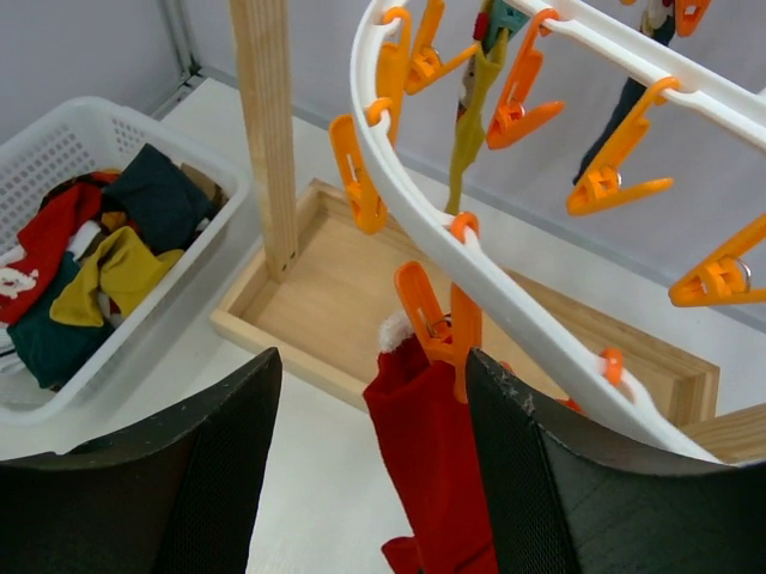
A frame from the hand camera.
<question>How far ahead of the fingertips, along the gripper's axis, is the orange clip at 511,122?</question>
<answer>11.4 centimetres</answer>
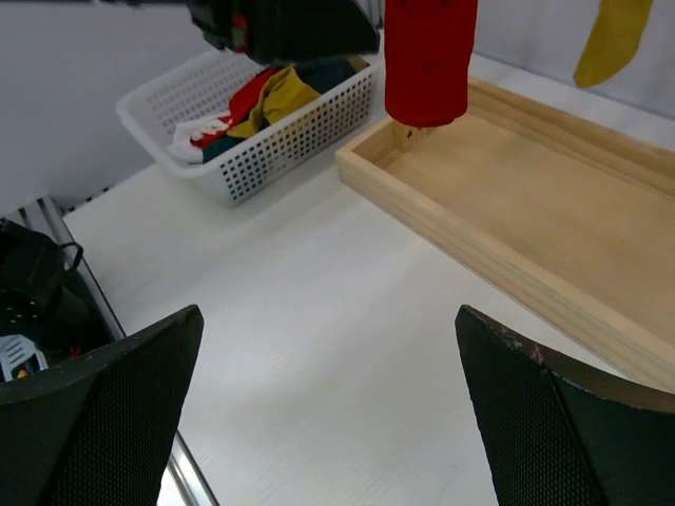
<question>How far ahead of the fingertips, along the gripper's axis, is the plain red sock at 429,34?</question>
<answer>23.4 centimetres</answer>
